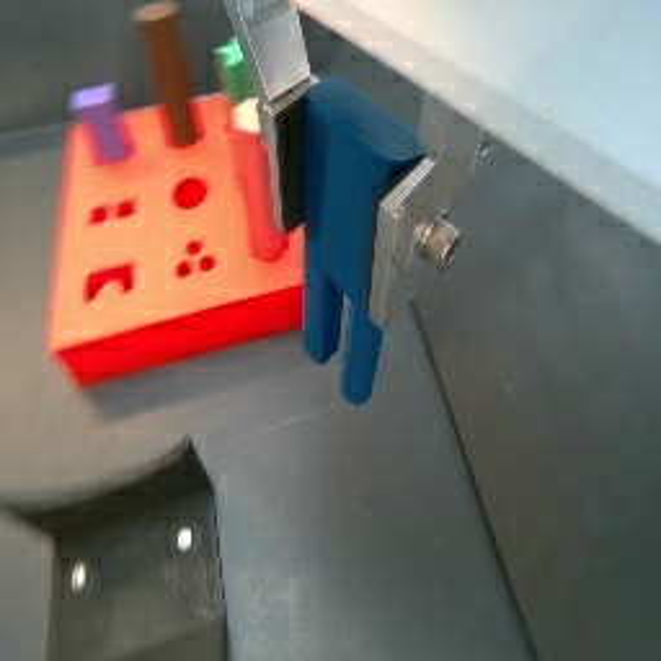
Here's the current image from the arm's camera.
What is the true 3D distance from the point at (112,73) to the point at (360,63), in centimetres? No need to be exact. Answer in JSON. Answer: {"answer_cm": 32}
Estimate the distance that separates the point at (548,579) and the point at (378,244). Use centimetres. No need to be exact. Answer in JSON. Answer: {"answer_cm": 26}
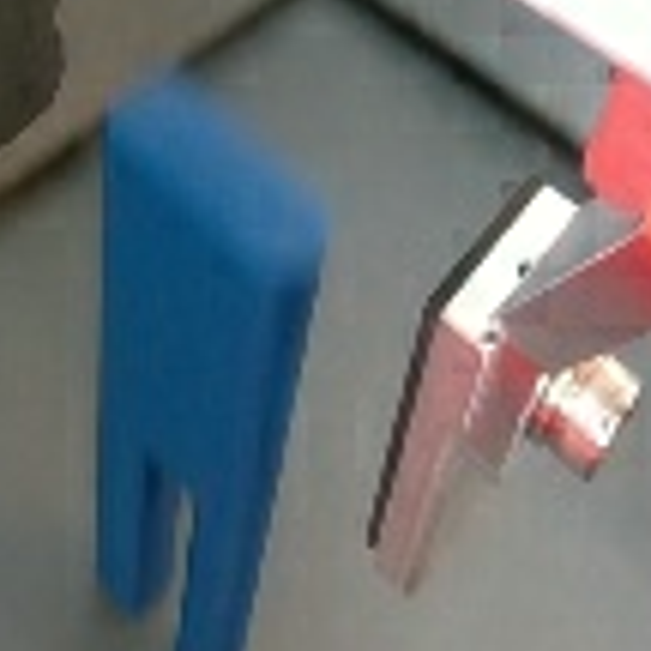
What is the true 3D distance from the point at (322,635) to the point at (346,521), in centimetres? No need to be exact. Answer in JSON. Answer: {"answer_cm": 3}
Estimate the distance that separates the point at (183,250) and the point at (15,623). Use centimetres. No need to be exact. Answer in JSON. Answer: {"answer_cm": 10}
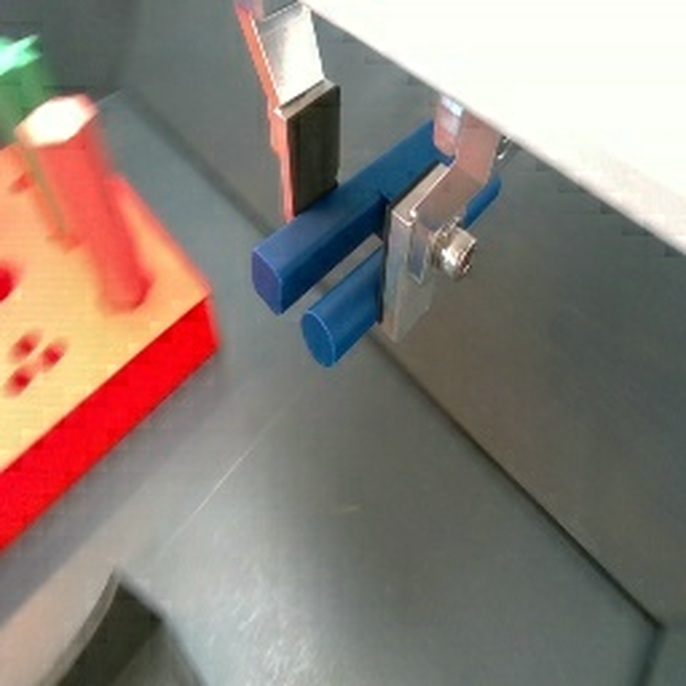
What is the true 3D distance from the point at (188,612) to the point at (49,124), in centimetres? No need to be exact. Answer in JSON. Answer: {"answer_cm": 22}
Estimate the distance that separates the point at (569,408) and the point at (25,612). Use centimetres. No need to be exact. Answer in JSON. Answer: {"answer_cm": 35}
